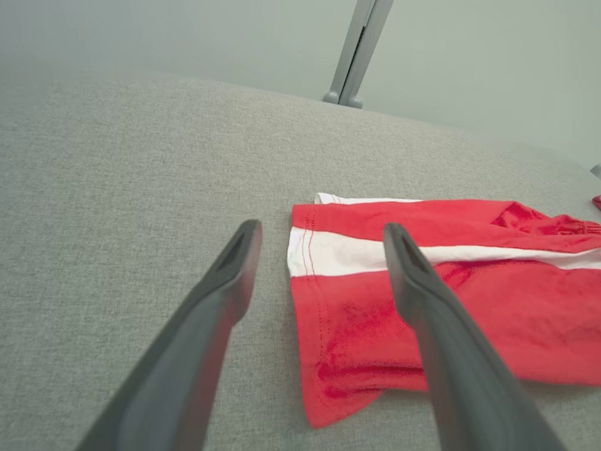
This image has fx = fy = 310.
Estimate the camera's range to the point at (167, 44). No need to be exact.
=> 65 cm
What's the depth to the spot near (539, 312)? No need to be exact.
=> 19 cm
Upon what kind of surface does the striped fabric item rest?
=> A grey, speckled flat surface
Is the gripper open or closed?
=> It is open
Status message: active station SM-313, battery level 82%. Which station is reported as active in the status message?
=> The active station is SM-313.
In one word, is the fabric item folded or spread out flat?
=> Folded
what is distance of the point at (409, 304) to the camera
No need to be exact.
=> 8 cm
